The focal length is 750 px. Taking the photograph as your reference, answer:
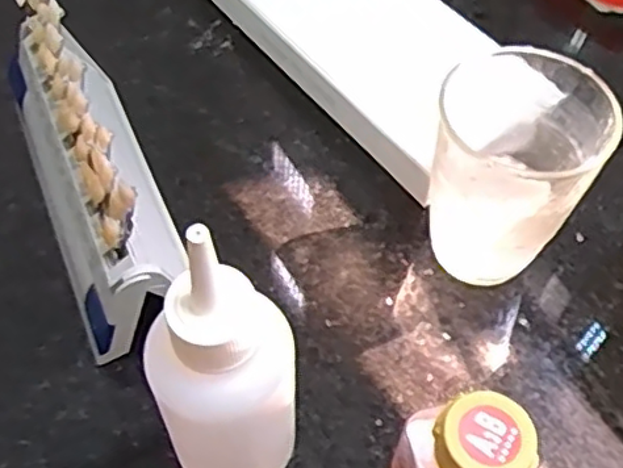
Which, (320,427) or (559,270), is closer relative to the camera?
(320,427)

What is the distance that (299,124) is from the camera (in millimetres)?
401

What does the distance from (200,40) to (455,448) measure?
0.29m

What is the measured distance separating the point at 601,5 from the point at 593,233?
0.19 m

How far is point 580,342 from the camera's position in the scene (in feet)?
1.09

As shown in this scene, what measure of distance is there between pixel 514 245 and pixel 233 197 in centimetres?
14.0

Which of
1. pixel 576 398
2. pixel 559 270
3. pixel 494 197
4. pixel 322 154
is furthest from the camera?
pixel 322 154

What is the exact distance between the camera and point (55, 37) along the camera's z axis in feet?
1.04

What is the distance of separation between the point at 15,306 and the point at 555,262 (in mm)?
250

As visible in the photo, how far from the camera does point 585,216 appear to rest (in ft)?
1.22

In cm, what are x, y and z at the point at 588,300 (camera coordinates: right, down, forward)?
(12.5, 3.0, 34.3)

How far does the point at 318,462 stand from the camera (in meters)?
0.30

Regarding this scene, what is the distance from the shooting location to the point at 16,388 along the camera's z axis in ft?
1.03

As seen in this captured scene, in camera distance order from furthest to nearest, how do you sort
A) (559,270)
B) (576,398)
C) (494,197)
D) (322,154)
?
(322,154), (559,270), (576,398), (494,197)

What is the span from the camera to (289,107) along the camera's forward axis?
0.41 m

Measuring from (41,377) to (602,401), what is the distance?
0.776ft

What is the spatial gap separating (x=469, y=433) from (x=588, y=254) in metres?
0.16

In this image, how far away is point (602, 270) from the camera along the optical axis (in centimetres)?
35.4

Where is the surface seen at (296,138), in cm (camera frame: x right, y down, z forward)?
(-0.8, -5.0, 39.5)

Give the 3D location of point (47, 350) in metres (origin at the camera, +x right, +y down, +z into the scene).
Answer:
(-0.115, 0.051, 0.325)

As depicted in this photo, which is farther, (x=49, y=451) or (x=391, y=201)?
(x=391, y=201)

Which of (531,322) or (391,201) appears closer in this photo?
(531,322)

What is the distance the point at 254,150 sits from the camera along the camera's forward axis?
390 millimetres
